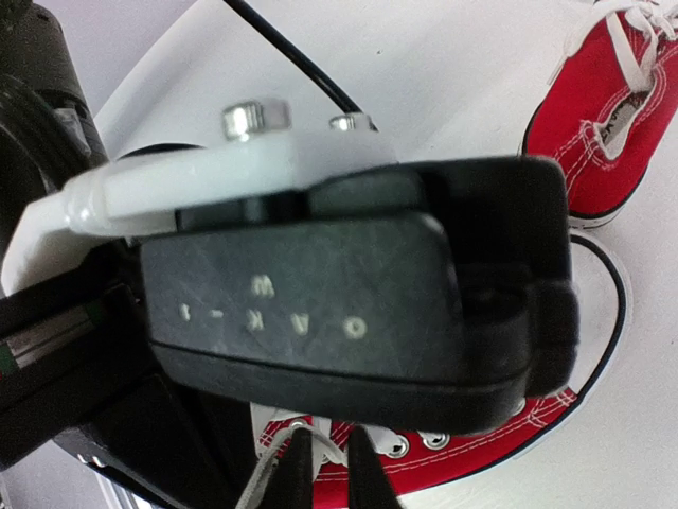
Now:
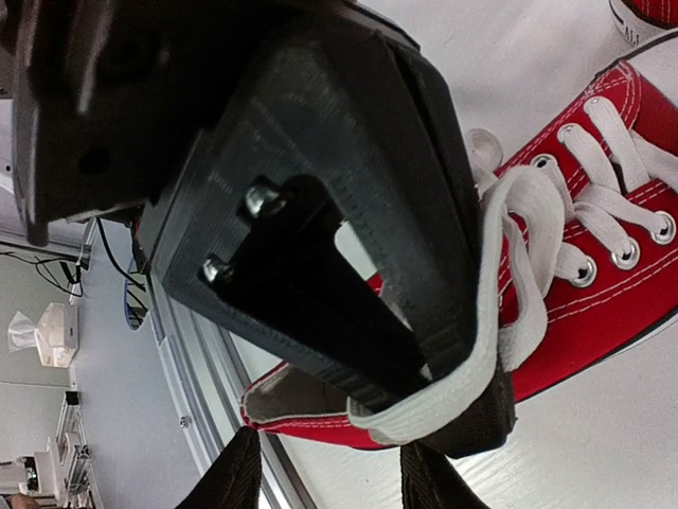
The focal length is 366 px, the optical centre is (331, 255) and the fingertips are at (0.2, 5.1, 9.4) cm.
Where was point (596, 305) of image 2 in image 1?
[406, 469]
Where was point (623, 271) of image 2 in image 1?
[431, 450]
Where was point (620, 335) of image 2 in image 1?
[431, 481]
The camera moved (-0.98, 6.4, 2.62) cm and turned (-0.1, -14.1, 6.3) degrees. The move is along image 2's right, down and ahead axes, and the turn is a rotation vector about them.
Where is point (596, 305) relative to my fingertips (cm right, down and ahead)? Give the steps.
Same point in image 1: (406, 469)
Lens distortion: too large to triangulate
Estimated depth ≈ 8.7 cm
Right of the camera ≈ 7.8 cm
Down from the camera ≈ 1.5 cm
From the fingertips = (right, down, depth) - fingertips = (7.8, 1.5, 8.7) - (0.2, 5.1, 9.4) = (7.6, -3.6, -0.7) cm
Is that point where the fingertips would close? no
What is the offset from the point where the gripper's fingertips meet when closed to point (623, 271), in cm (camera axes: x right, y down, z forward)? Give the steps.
Same point in image 1: (431, 450)
Lens distortion: too large to triangulate
Estimated depth ≈ 8.3 cm
Right of the camera ≈ 8.5 cm
Down from the camera ≈ 0.5 cm
From the fingertips = (right, down, depth) - fingertips = (8.5, 0.5, 8.3) - (0.2, 5.1, 9.4) = (8.3, -4.6, -1.1) cm
Is that point where the fingertips would close? no
